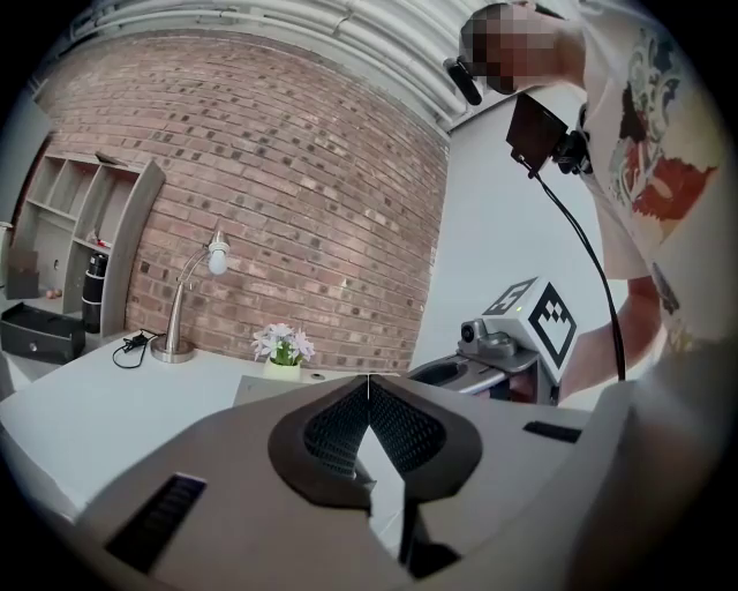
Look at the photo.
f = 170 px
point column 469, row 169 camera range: 95.1 cm.
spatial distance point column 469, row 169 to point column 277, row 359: 151.5 cm.
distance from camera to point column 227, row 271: 53.2 cm.
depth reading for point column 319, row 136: 65.3 cm.
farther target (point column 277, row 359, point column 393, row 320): Point column 393, row 320.
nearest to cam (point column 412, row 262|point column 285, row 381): Point column 285, row 381.
